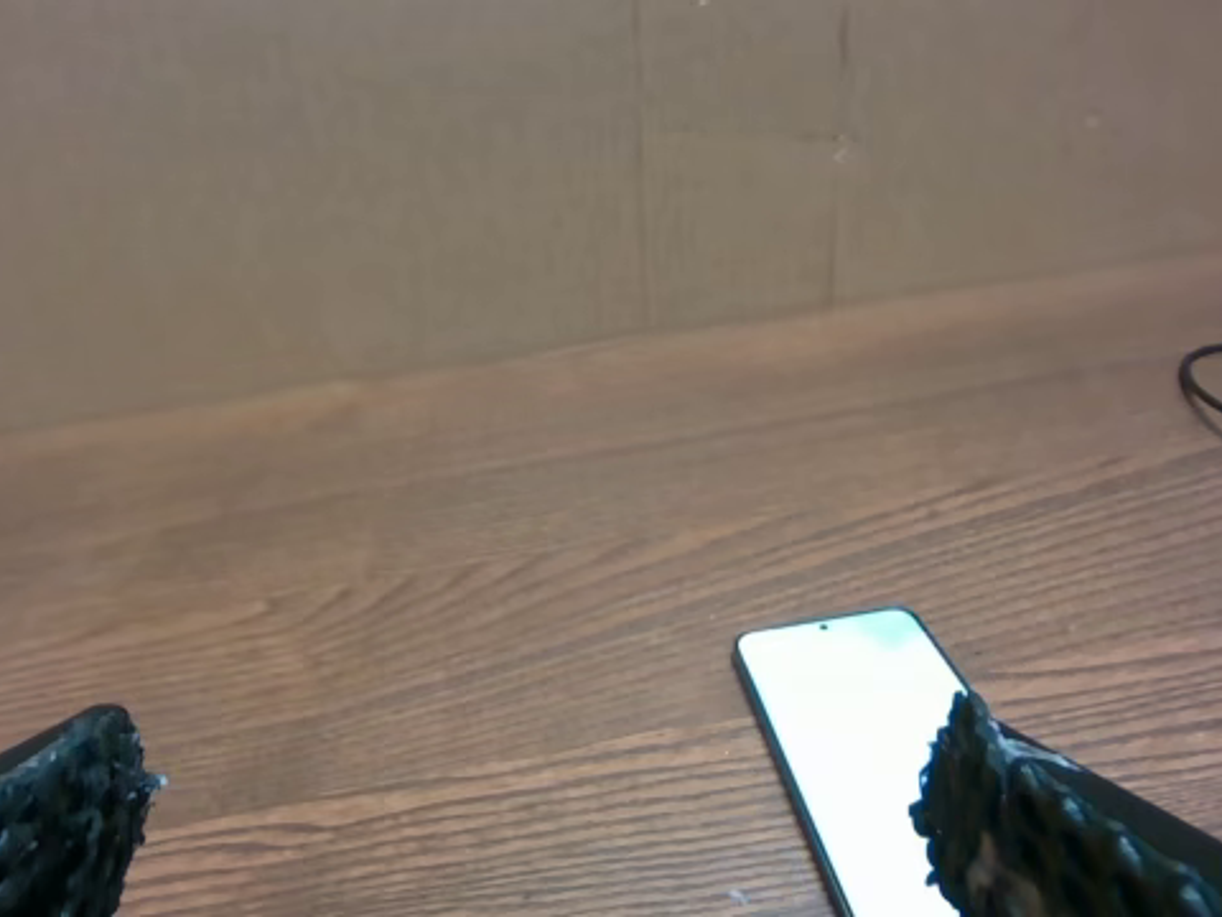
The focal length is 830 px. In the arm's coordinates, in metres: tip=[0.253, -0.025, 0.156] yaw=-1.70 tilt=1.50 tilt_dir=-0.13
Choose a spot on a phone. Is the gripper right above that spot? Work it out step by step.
Phone: pixel (856, 683)
Where the gripper would land: below the image
Error right in the image: about 0.101 m
Error up in the image: about 0.157 m
Image right, in the arm's axes = (cos(yaw), sin(yaw)) = (cos(-1.70), sin(-1.70)) = (-0.129, -0.992)
Image up, in the arm's axes = (-sin(yaw), cos(yaw)) = (0.992, -0.129)
Move = error right * image right + error up * image up = 0.101 * (-0.129, -0.992) + 0.157 * (0.992, -0.129) = (0.143, -0.120) m
Target = tip + move = (0.253, -0.025) + (0.143, -0.120) = (0.396, -0.145) m
Distance to move = sqrt(0.143^2 + (-0.120)^2) = 0.187 m
Lined up (within 0.02 m)? 0.187 >= 0.02, so no
